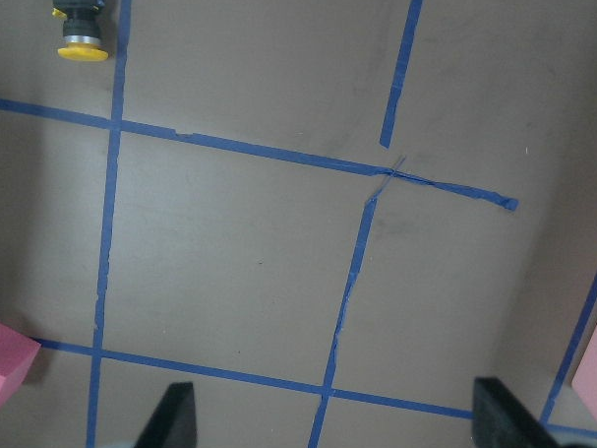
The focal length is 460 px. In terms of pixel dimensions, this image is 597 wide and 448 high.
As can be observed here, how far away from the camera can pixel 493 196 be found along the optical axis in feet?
1.391

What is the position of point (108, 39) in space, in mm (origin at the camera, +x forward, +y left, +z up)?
(395, 165, 160)

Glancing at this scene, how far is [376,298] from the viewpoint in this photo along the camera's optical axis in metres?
0.452

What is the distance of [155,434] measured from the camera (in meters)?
0.114

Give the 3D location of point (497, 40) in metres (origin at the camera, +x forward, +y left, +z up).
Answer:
(0.389, -0.169, 0.156)

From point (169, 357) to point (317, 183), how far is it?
0.237m

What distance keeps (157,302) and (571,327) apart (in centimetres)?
41.6

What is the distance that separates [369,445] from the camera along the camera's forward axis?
0.497 meters

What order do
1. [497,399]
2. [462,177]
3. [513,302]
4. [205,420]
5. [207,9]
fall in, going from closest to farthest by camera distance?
[497,399], [207,9], [462,177], [513,302], [205,420]

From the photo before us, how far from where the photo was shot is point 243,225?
0.435 meters

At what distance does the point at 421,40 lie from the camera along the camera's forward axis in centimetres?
39.0

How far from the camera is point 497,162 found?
416mm

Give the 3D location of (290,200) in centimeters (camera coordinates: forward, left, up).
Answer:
(42.8, 0.7, 2.2)

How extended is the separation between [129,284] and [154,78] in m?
0.199

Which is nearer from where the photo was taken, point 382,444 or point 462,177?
point 462,177

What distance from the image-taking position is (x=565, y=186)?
0.421 meters

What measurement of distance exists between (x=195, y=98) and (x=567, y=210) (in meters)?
0.357

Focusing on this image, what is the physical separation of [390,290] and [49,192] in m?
0.340

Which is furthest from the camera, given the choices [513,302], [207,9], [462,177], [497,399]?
[513,302]

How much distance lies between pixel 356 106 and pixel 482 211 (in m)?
0.153

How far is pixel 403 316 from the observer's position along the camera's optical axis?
45.7 centimetres

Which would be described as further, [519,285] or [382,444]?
[382,444]

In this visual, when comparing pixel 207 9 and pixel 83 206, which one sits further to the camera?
pixel 83 206
